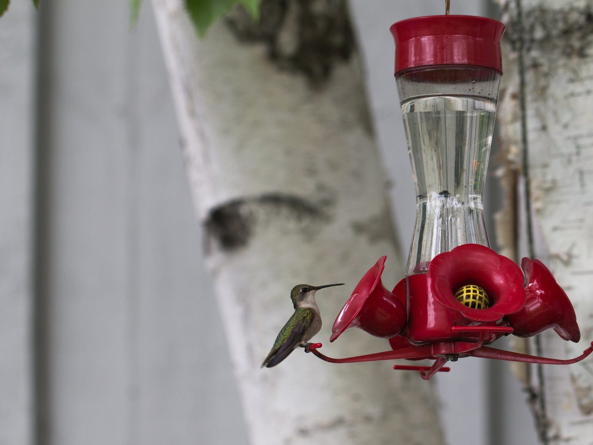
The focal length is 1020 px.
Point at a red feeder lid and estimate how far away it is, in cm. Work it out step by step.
Location: (448, 41)
Opposite edges: (395, 41), (500, 41)
Span in pixels = 500 - 395 = 105 px
True span ≈ 6.5 cm
Distance from the camera = focal length · true span / span in pixels = 1020 · 6.5 / 105 = 63.1 cm
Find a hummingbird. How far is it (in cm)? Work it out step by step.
Location: (297, 324)
Opposite edges: (270, 367), (319, 286)
Span in pixels = √((319 - 270)² + (367 - 286)²) = 95 px
True span ≈ 6.2 cm
Distance from the camera = focal length · true span / span in pixels = 1020 · 6.2 / 95 = 66.6 cm
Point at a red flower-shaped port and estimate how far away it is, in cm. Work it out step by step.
Location: (480, 276)
Opposite edges: (430, 265), (525, 297)
Span in pixels = √((525 - 430)² + (297 - 265)²) = 100 px
True span ≈ 6.0 cm
Distance from the camera = focal length · true span / span in pixels = 1020 · 6.0 / 100 = 61.2 cm
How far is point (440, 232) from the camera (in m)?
0.68
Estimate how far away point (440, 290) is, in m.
0.59
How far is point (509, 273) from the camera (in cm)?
60.7
